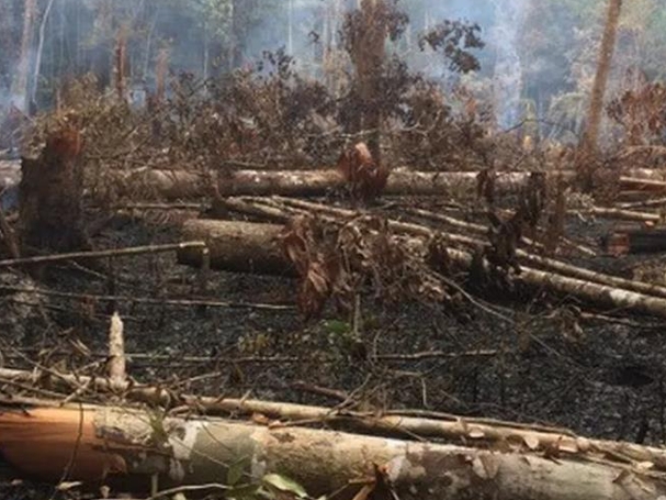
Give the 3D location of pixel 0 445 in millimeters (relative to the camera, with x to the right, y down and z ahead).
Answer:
(-984, 577, 2370)

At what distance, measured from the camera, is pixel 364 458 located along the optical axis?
2328 millimetres

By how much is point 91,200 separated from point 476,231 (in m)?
3.40

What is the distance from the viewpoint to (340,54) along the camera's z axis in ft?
61.3

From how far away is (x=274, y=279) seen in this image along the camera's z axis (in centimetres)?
558

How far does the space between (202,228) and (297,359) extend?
2220mm

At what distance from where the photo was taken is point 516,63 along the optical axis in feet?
121

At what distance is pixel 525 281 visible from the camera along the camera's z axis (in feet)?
15.3

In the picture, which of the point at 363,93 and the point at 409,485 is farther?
the point at 363,93

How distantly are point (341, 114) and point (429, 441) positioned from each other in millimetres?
9329

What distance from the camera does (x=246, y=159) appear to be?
370 inches

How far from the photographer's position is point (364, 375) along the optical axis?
12.9ft

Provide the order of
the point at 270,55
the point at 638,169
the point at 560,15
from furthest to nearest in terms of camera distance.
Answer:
1. the point at 560,15
2. the point at 270,55
3. the point at 638,169

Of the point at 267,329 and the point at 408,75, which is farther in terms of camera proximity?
the point at 408,75

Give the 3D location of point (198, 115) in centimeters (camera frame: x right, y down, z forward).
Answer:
(-181, -180, 1063)

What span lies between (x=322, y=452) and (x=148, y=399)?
61 cm

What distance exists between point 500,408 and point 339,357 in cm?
77

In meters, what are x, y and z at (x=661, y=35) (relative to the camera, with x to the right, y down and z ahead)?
(13.19, -8.62, 32.35)

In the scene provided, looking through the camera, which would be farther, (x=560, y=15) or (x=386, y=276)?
(x=560, y=15)

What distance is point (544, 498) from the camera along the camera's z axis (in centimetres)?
223

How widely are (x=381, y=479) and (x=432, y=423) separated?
33 cm

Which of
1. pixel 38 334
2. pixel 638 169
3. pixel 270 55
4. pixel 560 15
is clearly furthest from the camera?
pixel 560 15

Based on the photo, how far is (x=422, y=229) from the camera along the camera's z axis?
5.39 metres
